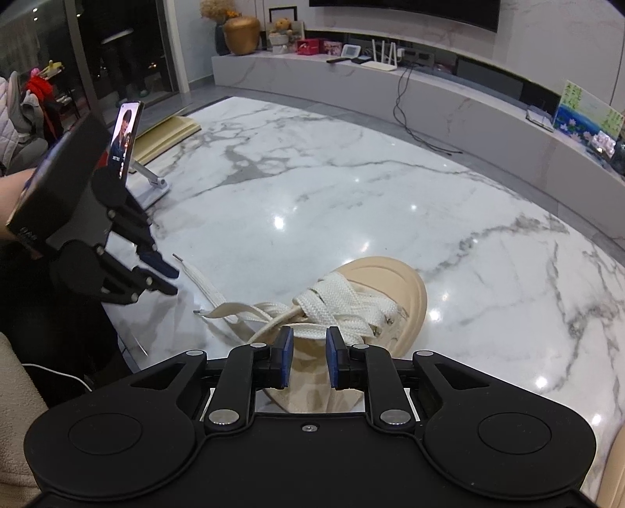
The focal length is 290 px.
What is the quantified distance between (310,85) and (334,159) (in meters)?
1.557

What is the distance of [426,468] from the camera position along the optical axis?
0.038 metres

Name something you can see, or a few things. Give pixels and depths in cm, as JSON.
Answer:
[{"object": "beige shoe", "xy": [399, 281], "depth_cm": 23.7}, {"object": "marble table", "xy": [351, 187], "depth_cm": 42.7}]

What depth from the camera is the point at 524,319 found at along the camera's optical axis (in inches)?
10.59

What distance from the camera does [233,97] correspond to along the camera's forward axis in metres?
0.757

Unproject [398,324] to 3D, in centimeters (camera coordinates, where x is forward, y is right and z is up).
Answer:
(21.0, 6.6, -4.6)

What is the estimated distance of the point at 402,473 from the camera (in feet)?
0.123

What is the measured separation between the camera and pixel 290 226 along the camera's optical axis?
1.229 feet

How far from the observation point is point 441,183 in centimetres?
43.5

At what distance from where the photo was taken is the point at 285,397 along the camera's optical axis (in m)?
0.194

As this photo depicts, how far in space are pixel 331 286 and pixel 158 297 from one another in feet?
0.705

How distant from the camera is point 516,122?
1010mm

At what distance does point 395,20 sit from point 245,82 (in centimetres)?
129.2

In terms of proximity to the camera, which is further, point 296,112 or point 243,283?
point 296,112

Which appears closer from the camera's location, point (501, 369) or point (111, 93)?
point (501, 369)

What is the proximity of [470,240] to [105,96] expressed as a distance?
2.847 metres

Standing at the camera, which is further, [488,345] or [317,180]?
[317,180]

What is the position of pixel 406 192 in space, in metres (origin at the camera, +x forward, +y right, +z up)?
(0.417, 0.145, 0.106)
